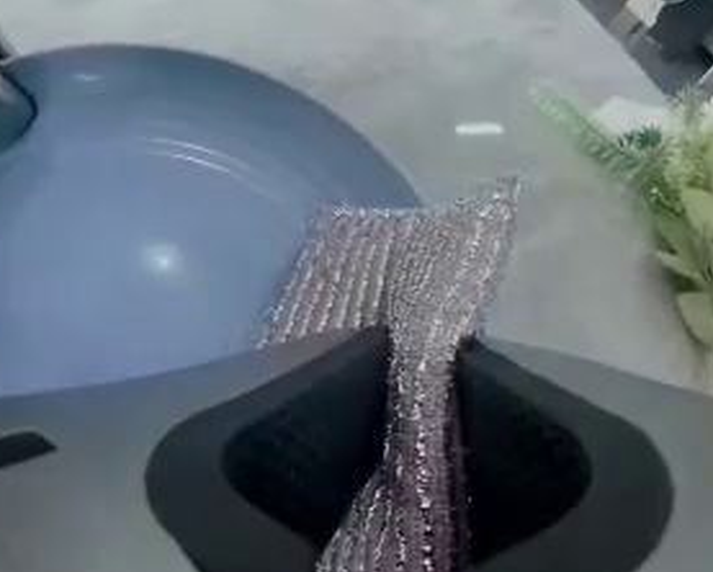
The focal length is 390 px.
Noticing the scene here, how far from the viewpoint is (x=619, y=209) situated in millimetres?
209

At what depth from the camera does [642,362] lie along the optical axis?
0.173 metres

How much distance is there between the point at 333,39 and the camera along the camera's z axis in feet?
0.711

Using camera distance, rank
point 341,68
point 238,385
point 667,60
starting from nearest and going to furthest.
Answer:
point 238,385, point 341,68, point 667,60

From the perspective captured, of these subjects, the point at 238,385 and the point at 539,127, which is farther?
the point at 539,127

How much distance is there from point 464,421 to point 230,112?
14.5 centimetres

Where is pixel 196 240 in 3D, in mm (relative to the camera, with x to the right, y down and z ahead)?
(-62, -15, 151)

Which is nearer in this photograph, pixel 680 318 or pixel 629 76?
pixel 680 318

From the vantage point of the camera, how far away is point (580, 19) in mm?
314

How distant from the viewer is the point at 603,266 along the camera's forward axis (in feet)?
0.626

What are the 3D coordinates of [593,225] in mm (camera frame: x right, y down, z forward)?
(136, -28, 200)

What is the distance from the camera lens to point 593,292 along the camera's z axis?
184 mm

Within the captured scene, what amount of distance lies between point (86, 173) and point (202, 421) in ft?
0.436

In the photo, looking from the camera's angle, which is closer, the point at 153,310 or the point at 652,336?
the point at 153,310

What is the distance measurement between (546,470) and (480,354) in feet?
0.103

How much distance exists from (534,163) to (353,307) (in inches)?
5.85

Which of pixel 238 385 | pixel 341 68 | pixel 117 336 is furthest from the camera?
pixel 341 68

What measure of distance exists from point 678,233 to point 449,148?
151 mm

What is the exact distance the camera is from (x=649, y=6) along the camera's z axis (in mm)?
1983

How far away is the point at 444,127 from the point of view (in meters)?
0.206

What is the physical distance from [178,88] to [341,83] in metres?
0.093

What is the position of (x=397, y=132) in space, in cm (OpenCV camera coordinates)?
(2.1, -8.1, 19.8)

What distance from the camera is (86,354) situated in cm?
13.2
